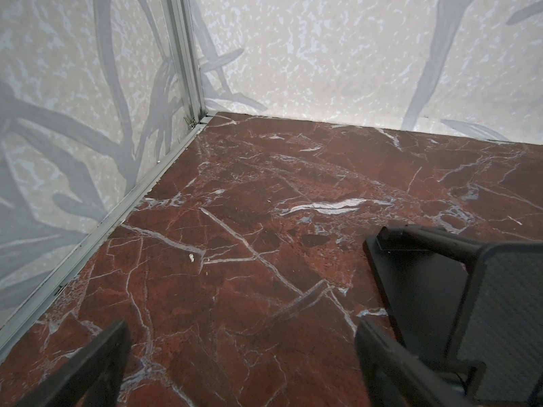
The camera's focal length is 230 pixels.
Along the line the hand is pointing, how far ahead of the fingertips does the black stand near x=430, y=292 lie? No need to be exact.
About 7 centimeters.

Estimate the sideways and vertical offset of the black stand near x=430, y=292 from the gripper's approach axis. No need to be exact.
Right by 15 centimeters, down by 5 centimeters.

